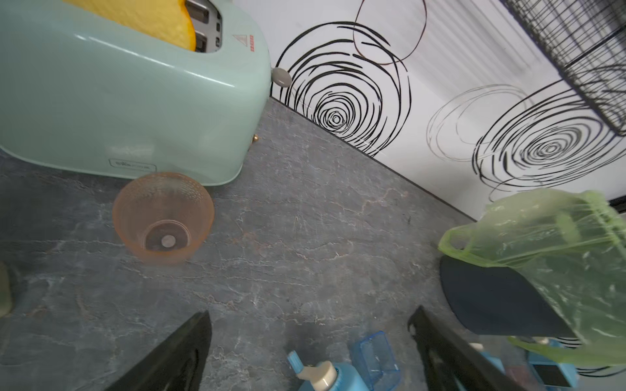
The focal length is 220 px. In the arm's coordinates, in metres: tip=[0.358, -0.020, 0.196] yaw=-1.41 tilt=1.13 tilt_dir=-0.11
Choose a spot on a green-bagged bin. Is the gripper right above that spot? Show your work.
Green-bagged bin: pixel (553, 234)
Where the gripper would land: (222, 340)
Offset right in the picture ≈ 0.397 m
Offset up in the picture ≈ 0.122 m
Picture right, in the arm's axes = (cos(yaw), sin(yaw)) = (cos(-1.41), sin(-1.41)) = (0.160, -0.987)
Picture up, in the arm's axes = (-sin(yaw), cos(yaw)) = (0.987, 0.160)
Move = offset right * picture right + offset up * picture up = 0.397 * (0.160, -0.987) + 0.122 * (0.987, 0.160) = (0.184, -0.372) m
Goal = tip + move = (0.358, -0.020) + (0.184, -0.372) = (0.542, -0.392) m
Distance to move = sqrt(0.184^2 + (-0.372)^2) = 0.415 m
Lined up (within 0.02 m)? 0.415 >= 0.02, so no
